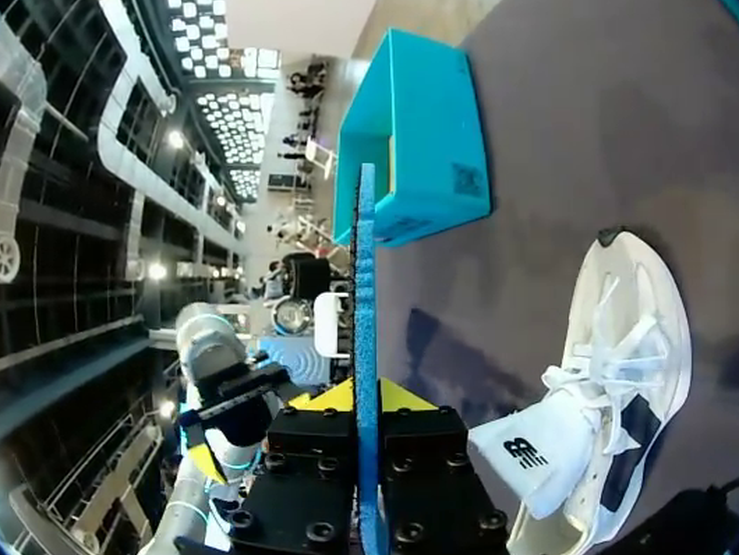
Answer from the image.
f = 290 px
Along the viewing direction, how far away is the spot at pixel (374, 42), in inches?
131.4 inches
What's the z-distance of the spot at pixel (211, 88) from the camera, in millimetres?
5539 millimetres
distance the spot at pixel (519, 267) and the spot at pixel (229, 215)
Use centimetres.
812.1 centimetres
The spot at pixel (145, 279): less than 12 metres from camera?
yep
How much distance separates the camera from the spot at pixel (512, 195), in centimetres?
32.0 centimetres
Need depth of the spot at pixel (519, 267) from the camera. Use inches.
12.3 inches
